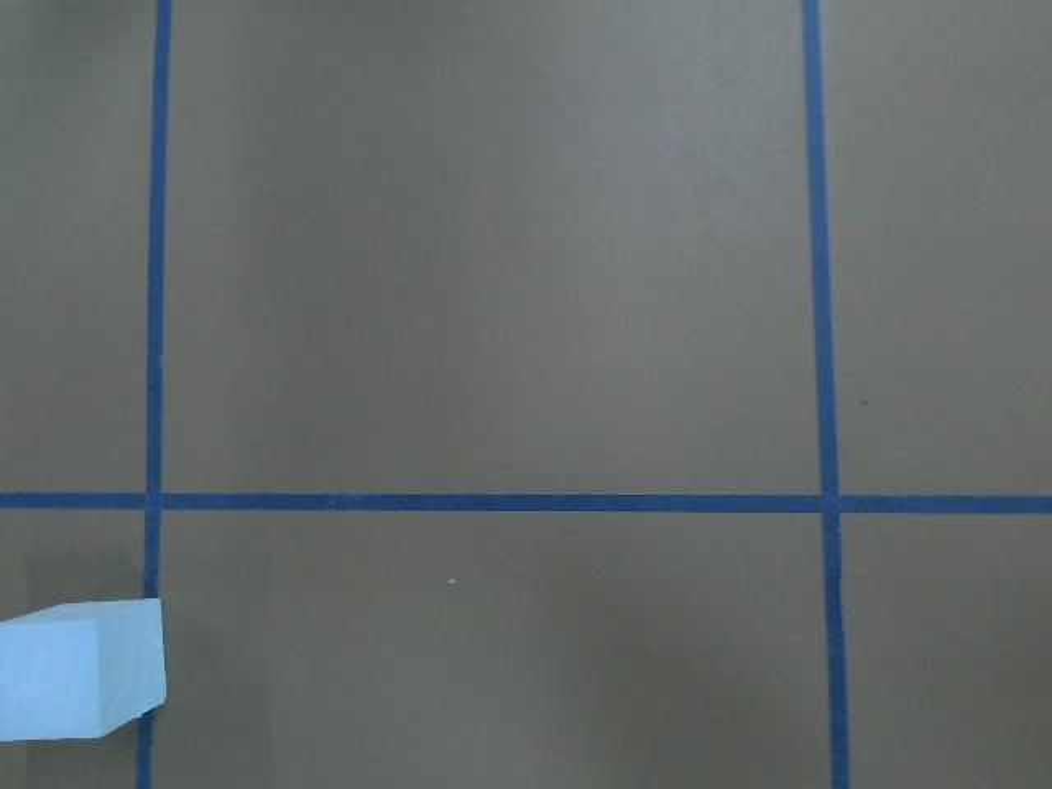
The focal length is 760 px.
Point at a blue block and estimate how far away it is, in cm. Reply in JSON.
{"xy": [83, 664], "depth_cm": 41.0}
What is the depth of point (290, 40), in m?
0.491
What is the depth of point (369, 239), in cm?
47.5
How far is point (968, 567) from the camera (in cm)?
42.8
